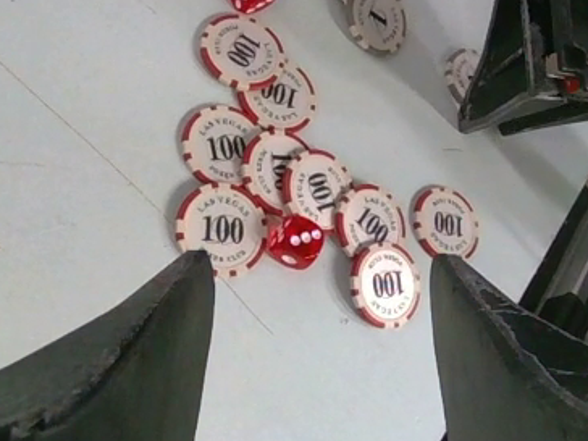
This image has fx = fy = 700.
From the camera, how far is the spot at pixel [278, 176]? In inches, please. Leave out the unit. 12.2
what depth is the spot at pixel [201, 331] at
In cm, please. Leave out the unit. 13.9
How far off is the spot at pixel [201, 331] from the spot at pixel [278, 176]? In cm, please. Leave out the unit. 17.7
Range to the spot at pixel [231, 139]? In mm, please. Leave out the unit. 307
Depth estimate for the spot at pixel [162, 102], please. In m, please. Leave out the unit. 0.300
